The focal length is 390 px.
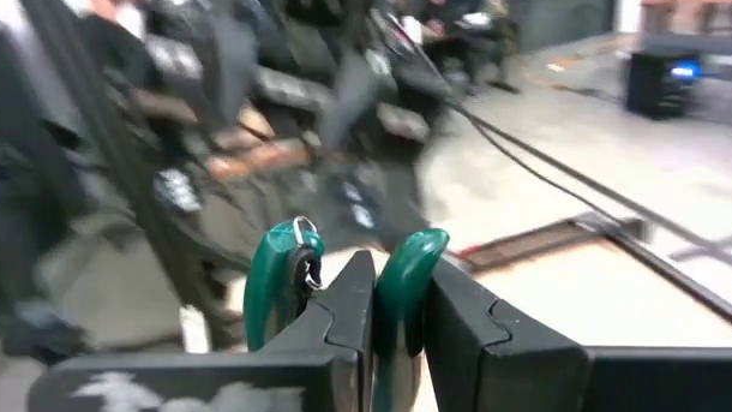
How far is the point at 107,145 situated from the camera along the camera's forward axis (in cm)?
48.5

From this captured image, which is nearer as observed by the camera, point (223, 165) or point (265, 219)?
point (223, 165)

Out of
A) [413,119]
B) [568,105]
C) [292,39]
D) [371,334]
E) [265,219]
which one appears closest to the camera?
[371,334]

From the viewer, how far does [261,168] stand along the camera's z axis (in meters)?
1.59

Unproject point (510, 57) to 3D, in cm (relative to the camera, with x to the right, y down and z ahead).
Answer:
(172.6, -177.6, 465.6)

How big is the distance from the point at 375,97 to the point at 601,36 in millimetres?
6098

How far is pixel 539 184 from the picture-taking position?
8.571 ft

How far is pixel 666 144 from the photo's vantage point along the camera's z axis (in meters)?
2.74

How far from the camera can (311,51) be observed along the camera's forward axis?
0.23 m

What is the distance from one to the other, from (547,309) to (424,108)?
49.0 centimetres

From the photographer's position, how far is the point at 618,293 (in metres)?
0.61

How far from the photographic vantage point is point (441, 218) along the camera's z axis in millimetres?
2505

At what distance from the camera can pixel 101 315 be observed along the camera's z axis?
223.8cm

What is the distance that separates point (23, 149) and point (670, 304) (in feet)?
11.42

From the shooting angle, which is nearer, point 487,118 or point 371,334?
point 371,334

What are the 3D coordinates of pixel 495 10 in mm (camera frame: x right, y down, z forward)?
(1430, -2168, 4316)

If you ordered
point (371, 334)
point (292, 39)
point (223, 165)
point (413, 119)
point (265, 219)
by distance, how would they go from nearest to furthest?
point (371, 334) → point (292, 39) → point (413, 119) → point (223, 165) → point (265, 219)

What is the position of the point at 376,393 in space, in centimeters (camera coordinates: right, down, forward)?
(0.2, 4.4, 9.1)

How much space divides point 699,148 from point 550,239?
8.825 ft

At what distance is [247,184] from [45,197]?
2.08m

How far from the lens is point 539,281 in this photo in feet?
2.19

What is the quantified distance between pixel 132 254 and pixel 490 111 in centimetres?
351.3

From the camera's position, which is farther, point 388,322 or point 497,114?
point 497,114
